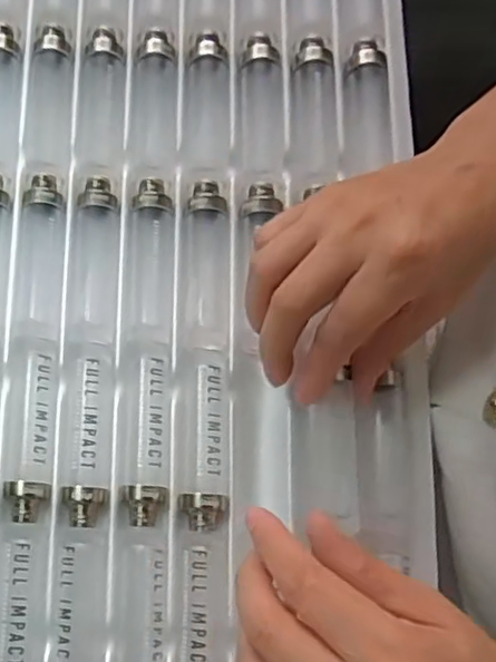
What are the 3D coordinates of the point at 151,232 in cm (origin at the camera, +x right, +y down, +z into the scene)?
(-5.1, -4.8, 33.5)

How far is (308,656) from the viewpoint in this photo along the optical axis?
8.80 inches

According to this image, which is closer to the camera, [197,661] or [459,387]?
[197,661]

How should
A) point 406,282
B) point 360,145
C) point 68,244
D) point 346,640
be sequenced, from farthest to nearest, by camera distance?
point 360,145 > point 68,244 > point 406,282 > point 346,640

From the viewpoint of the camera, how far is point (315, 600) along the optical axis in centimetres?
22.6

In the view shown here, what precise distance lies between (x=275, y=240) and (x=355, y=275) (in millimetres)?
38

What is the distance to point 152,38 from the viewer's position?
35.4 centimetres

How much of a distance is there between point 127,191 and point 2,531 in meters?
0.175

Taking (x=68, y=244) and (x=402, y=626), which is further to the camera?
(x=68, y=244)

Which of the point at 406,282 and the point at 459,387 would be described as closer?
the point at 406,282

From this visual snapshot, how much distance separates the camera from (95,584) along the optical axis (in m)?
0.281

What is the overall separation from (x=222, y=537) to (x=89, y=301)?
128mm

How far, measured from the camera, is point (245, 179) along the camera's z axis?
1.142 feet

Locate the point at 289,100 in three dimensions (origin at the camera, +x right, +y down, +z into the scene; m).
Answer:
(0.016, -0.118, 0.371)

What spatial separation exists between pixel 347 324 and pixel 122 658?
0.172 meters

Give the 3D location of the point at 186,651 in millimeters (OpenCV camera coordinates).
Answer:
(-27, 137, 274)

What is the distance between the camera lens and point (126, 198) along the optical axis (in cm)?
33.2

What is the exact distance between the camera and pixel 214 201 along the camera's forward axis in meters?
0.335

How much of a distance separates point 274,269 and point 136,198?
0.089m

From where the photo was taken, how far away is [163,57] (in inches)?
13.98

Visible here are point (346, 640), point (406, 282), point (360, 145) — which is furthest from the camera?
point (360, 145)

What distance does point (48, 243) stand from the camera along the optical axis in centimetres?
32.1

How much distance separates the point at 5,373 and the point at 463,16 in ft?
1.509
